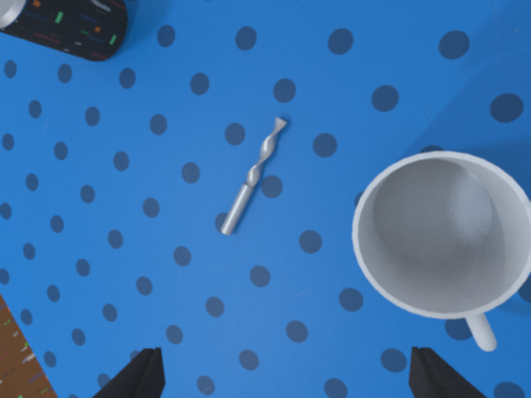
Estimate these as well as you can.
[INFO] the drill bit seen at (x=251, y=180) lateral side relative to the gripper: left
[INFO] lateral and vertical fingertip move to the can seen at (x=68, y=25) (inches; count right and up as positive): -7.0, +5.5
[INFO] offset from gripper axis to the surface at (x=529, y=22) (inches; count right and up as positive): +6.6, +5.2
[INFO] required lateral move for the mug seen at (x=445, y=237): right
